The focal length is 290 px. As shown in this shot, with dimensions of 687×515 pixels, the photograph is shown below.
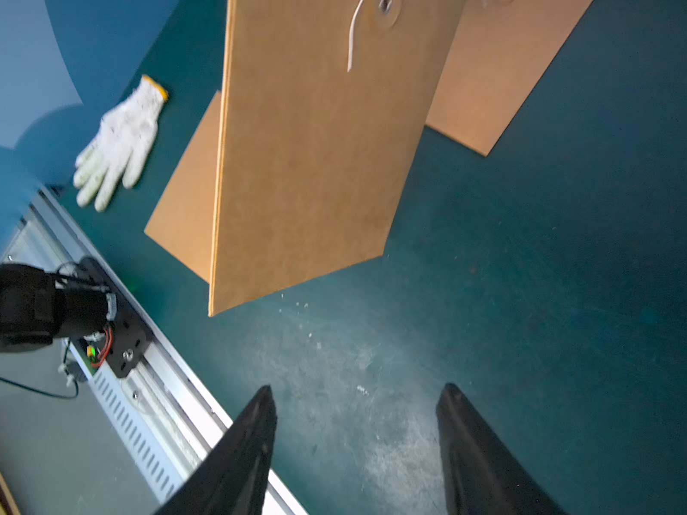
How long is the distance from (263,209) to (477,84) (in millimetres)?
301

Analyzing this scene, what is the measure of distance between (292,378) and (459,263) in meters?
0.221

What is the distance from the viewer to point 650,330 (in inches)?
9.43

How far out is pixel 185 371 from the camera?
1.290 ft

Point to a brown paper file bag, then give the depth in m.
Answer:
[308,156], 0.166 m

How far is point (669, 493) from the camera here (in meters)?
0.224

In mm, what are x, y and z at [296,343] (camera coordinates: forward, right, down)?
(346, -54, 93)

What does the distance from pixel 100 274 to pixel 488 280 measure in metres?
0.555

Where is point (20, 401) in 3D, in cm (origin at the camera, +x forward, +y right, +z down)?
(48.8, -51.1, 21.2)

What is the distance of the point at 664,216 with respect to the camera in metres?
0.246

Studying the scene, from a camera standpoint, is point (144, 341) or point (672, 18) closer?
point (672, 18)

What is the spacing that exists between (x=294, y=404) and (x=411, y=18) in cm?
34.9

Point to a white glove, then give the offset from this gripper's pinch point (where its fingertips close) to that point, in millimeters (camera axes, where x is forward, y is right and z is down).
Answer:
[119, 143], offset (405, -393, -231)

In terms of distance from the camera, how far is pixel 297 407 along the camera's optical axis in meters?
0.334

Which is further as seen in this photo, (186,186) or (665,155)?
(186,186)

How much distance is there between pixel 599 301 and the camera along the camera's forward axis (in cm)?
25.4

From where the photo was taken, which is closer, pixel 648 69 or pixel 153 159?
pixel 648 69

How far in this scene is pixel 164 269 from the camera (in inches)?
17.15

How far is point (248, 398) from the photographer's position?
356mm
